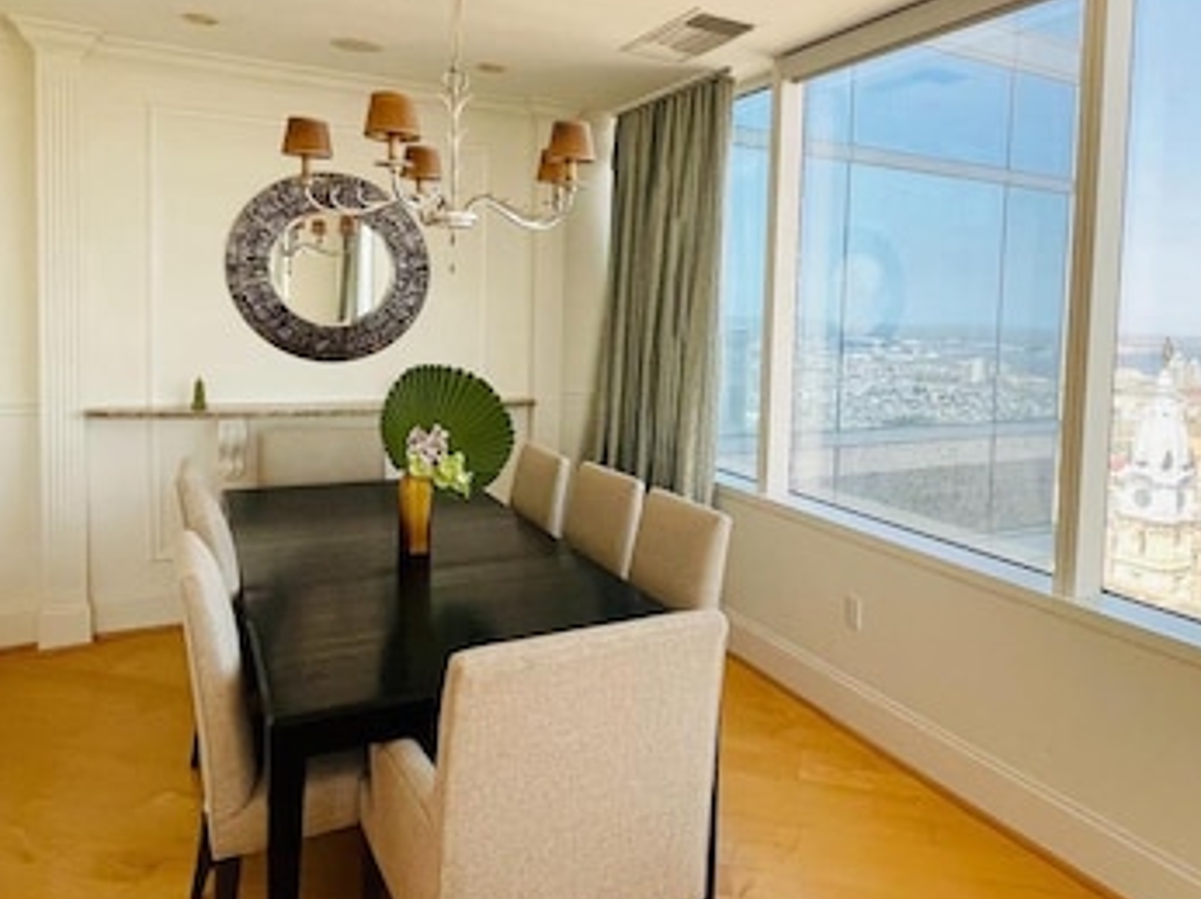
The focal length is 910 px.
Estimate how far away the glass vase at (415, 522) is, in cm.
251.0
